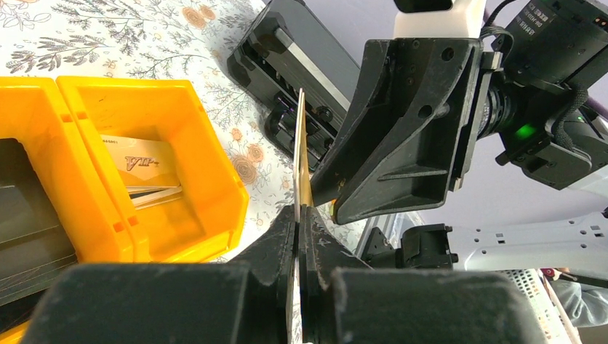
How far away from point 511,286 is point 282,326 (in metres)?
0.040

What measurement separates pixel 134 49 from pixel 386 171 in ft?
1.196

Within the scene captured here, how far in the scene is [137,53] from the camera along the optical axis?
388 mm

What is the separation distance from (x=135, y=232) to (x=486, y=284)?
23.8cm

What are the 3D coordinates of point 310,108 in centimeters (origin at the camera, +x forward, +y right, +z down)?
(51.2, 1.0, -10.4)

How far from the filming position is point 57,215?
25.2 centimetres

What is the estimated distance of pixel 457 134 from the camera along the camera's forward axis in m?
0.186

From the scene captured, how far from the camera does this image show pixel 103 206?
0.708ft

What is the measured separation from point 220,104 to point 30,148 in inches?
9.43

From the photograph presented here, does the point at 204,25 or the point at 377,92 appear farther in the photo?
the point at 204,25

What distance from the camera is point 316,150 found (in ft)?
1.805

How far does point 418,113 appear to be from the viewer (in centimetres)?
17.8

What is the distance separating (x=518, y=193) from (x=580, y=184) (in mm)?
481

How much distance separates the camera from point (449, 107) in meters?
0.184

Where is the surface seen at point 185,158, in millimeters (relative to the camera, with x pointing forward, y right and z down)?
(339, -128, -15)

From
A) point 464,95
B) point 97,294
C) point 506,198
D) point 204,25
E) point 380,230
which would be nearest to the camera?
point 97,294

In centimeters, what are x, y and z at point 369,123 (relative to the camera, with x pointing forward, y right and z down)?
(20.5, 4.2, -3.2)

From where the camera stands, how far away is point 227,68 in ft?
1.622

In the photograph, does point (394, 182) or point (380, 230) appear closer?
point (394, 182)

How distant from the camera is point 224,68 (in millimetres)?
498

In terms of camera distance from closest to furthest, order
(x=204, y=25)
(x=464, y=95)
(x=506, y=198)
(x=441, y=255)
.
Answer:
(x=464, y=95) → (x=441, y=255) → (x=204, y=25) → (x=506, y=198)

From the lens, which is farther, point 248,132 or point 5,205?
point 248,132

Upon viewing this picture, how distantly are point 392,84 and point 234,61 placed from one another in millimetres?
332
